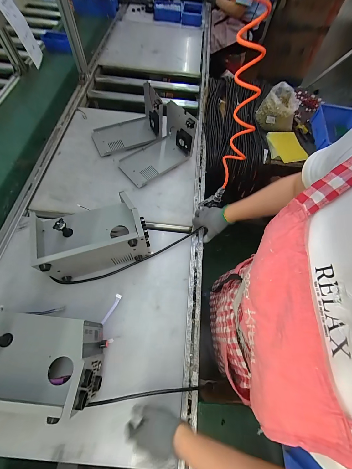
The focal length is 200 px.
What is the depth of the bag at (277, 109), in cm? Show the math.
Opposite edges: (281, 82), (280, 131)
Real span: about 23.9 cm
Span in pixels = sqrt((281 - 280)^2 + (131 - 82)^2) = 49 px
Depth = focal length * real span / span in pixels = 200 * 23.9 / 49 = 97.6 cm
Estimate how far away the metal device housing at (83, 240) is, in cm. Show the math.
Opposite edges: (31, 250), (145, 223)
Real span: about 35.2 cm
Span in pixels = sqrt((145 - 31)^2 + (250 - 223)^2) = 117 px
Depth = focal length * real span / span in pixels = 200 * 35.2 / 117 = 60.2 cm
